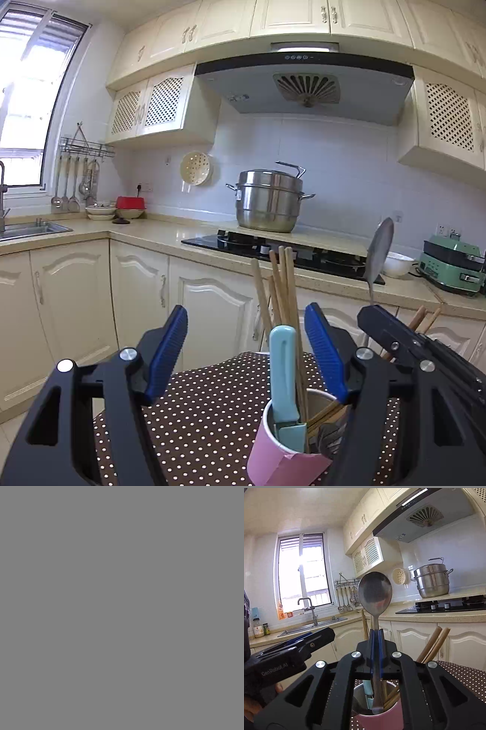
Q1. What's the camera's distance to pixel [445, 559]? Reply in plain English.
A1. The distance from the camera to pixel [445, 559] is 82.7 centimetres.

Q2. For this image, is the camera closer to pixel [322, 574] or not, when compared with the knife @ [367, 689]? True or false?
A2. False

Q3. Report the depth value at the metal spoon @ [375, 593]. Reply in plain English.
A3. The metal spoon @ [375, 593] lies at roughly 12.4 centimetres from the camera.

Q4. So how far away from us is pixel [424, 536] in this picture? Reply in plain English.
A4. Relative to the camera, pixel [424, 536] sits at a depth of 93.6 centimetres.

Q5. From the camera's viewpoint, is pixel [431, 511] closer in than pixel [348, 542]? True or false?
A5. True

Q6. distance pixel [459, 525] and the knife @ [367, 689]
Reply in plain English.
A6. Measured point to point, pixel [459, 525] and the knife @ [367, 689] are 126.8 centimetres apart.

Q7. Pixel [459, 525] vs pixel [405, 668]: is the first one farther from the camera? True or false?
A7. True

